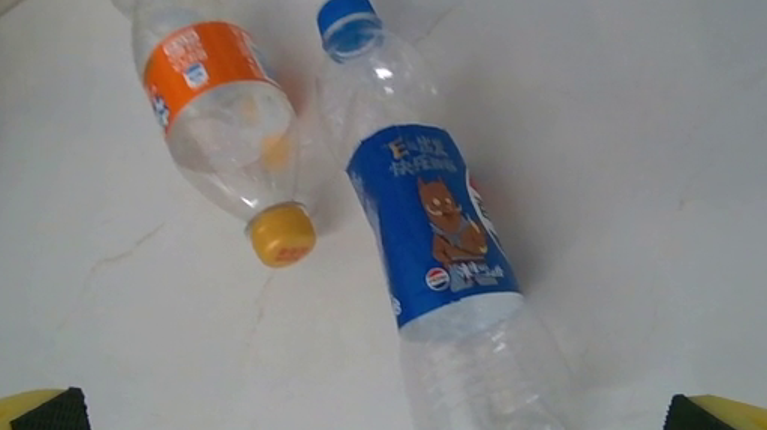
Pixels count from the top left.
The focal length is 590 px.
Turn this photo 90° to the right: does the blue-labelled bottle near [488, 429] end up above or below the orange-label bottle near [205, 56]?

below

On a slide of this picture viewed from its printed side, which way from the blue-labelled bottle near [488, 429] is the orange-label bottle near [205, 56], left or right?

left

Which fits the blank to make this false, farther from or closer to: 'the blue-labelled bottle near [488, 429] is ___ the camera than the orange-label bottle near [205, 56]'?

farther from

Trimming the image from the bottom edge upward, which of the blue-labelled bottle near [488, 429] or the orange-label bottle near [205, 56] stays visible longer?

the orange-label bottle

